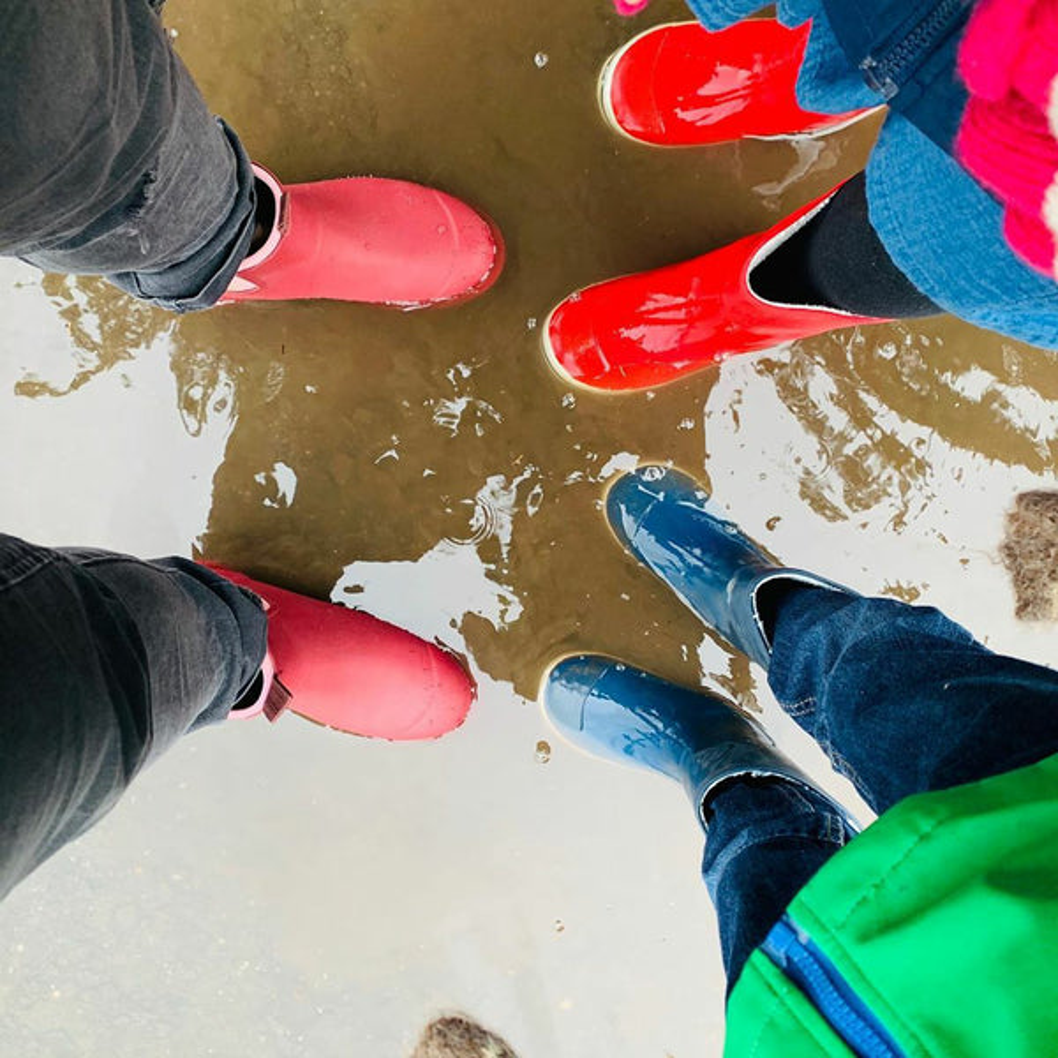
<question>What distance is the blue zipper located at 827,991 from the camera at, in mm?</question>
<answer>About 542 millimetres</answer>
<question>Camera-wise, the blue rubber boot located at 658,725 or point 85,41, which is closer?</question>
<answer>Point 85,41</answer>
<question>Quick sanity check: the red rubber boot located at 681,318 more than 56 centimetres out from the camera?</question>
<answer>Yes</answer>
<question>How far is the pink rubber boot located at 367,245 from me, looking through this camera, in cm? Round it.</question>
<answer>About 84 centimetres</answer>
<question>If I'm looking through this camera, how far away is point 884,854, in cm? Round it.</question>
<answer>About 54 centimetres</answer>
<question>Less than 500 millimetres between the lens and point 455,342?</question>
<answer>No</answer>
